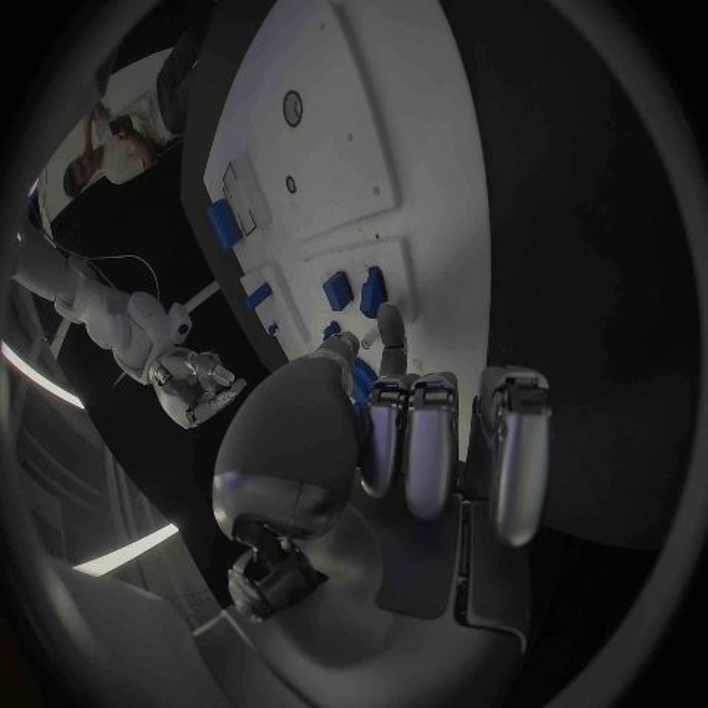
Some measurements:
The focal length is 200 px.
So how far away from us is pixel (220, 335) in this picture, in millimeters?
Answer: 1567 millimeters
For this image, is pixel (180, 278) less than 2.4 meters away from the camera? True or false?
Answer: true
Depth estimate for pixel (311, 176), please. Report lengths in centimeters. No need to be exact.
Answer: 12 centimeters
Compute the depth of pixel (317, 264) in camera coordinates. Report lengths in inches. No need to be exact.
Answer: 7 inches
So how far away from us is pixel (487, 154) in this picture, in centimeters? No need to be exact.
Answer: 7 centimeters
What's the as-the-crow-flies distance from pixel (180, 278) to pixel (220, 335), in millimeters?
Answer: 539 millimeters
